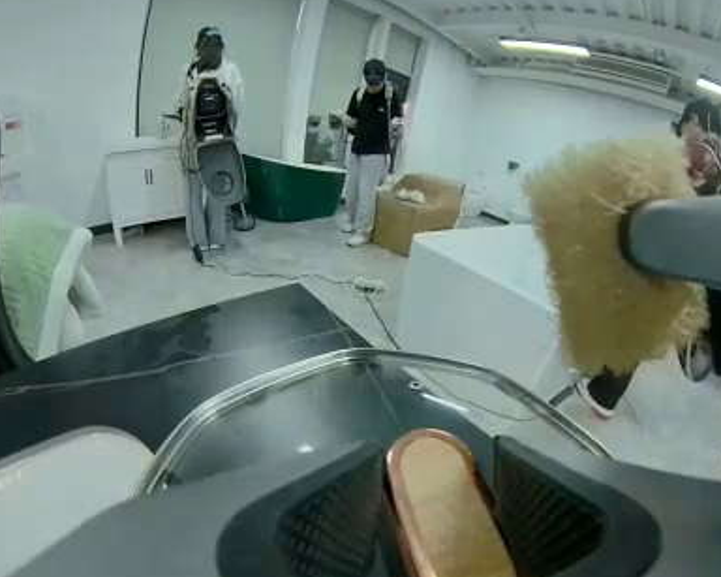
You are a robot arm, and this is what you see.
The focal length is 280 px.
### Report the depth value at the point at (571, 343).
0.10 m

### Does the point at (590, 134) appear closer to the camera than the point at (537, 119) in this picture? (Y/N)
Y

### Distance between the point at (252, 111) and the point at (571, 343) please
3.86 m

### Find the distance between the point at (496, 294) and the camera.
0.94 m

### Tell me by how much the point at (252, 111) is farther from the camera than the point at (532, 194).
2.96 m

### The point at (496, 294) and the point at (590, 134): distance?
4.24 m

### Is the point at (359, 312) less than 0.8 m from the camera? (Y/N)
N

